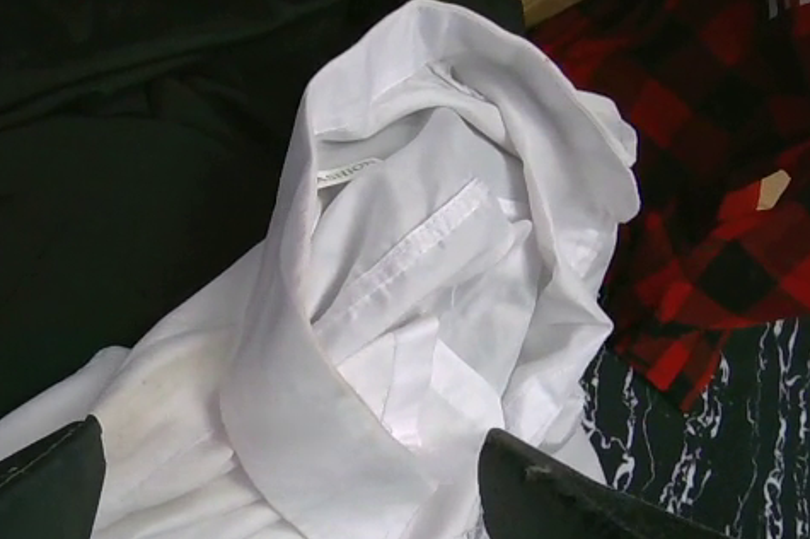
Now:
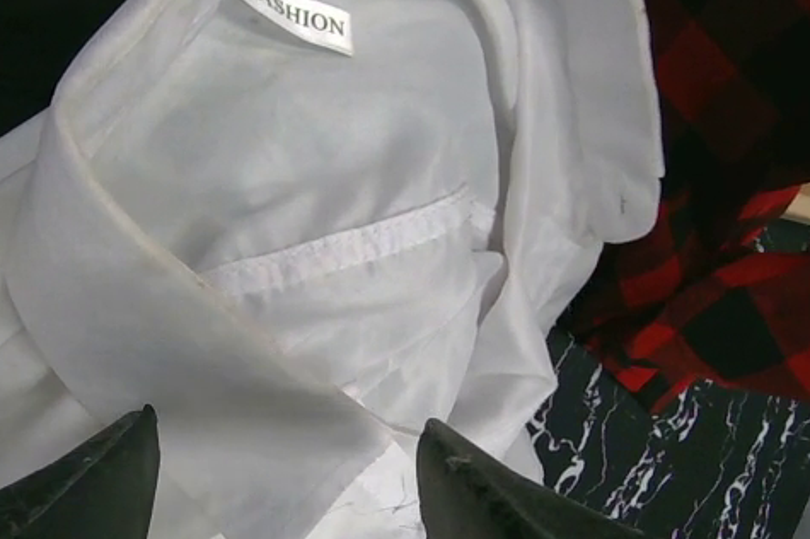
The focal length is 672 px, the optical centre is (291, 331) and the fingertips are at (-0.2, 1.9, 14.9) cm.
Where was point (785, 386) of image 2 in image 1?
[787, 307]
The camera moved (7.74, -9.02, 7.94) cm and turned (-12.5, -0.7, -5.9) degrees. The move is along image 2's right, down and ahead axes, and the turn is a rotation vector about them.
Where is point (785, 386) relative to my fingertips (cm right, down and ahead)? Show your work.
In image 1: (787, 307)
Lens distortion: small
With the camera's turn undone = (787, 307) rotated by (12.5, 0.7, 5.9) degrees = (819, 210)
Disparity in y = 210 - 386 = -176 px
Pixels from centre = 210 - 331 = -121 px
Depth = (focal length * move down - pixels from centre * move ahead) / disparity = (672 * (-9.02) - (-121) * 7.94) / (-176) = (-6061.44 - (-960.74)) / (-176) = -5100.7 / (-176) = 29.0 cm
Right of the camera ~ 21.7 cm
Down from the camera ~ 2.4 cm
Offset = (right, down, depth) - fingertips = (21.7, 2.4, 29.0) - (-0.2, 1.9, 14.9) = (21.9, 0.5, 14.1) cm
Is that point where the fingertips would close? no
